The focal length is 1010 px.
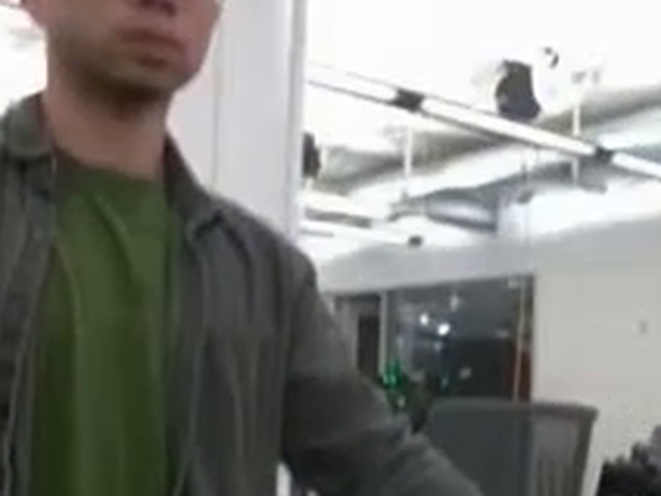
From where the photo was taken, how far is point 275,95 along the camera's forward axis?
3033mm

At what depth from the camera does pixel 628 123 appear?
18.312ft

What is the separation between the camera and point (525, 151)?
5.709m

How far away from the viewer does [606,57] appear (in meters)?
5.400

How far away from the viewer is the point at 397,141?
19.138ft

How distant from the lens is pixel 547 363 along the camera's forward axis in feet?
18.316

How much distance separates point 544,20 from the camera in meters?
4.972

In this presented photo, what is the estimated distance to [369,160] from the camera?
230.32 inches

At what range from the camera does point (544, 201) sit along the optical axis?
5723 millimetres
